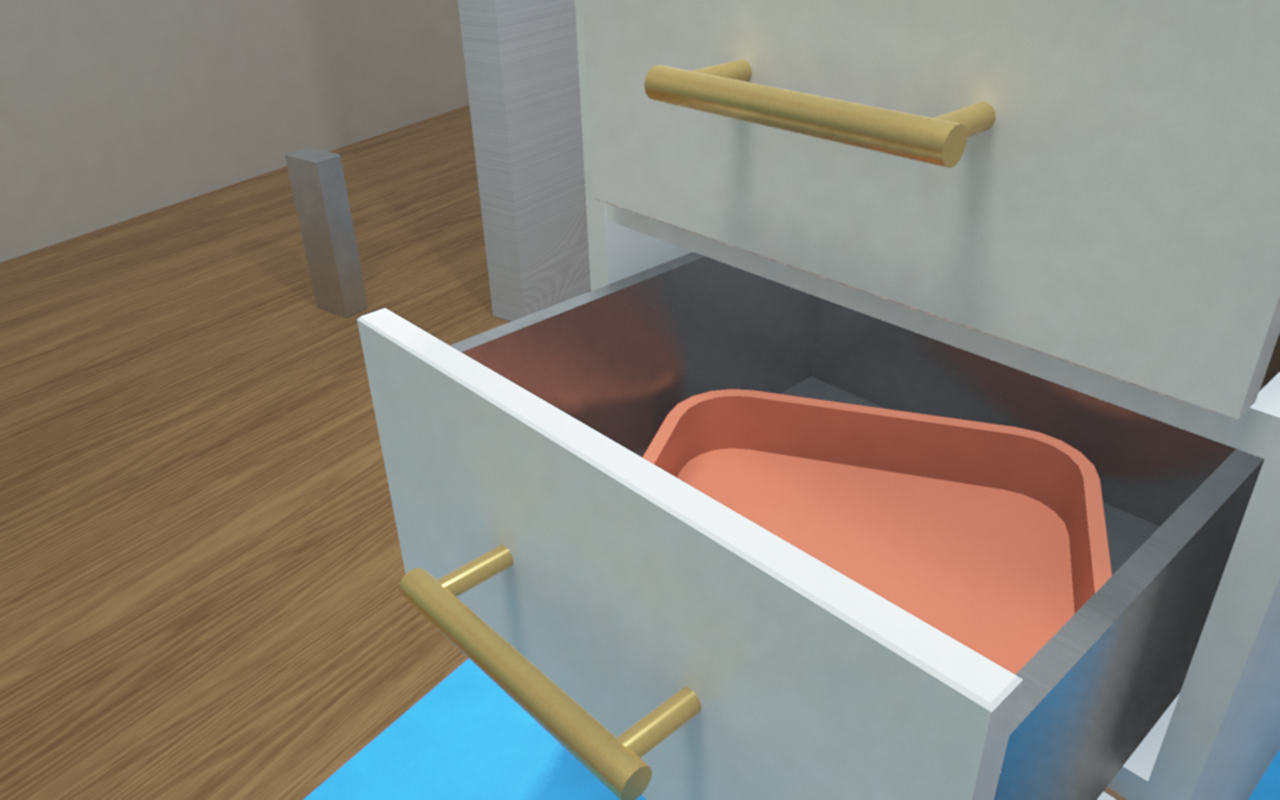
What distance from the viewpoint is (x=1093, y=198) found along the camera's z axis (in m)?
0.251

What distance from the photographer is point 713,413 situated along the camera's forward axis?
47.3 cm

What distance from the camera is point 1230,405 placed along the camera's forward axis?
24.4 cm

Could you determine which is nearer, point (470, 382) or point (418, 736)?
point (470, 382)

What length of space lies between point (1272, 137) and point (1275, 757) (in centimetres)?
42.7

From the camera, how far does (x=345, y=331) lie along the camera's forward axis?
2.449 meters

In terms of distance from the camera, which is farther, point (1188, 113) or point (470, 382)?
point (470, 382)

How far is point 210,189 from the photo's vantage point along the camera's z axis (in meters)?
3.461

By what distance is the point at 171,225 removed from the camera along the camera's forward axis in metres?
3.166

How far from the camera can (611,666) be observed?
0.300 meters

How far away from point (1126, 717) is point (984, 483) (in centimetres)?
16.6

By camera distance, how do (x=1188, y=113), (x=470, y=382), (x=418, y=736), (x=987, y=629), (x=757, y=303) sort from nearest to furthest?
(x=1188, y=113) → (x=470, y=382) → (x=987, y=629) → (x=757, y=303) → (x=418, y=736)

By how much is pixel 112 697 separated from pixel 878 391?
1.341 meters

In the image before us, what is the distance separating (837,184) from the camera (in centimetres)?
31.0

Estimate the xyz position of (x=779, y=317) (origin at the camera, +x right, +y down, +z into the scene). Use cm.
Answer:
(7.4, -4.4, 51.1)

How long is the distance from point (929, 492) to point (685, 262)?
0.155m

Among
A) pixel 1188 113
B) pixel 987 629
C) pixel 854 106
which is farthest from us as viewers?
pixel 987 629

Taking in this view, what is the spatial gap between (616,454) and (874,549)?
0.189 meters

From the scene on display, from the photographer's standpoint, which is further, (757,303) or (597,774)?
(757,303)

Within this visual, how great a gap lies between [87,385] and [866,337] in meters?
2.218

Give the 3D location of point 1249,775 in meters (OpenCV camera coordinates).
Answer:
(0.275, 0.170, 0.437)

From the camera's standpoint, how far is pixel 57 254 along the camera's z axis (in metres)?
2.965

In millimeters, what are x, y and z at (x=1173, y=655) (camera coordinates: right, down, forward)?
(173, 83, 314)
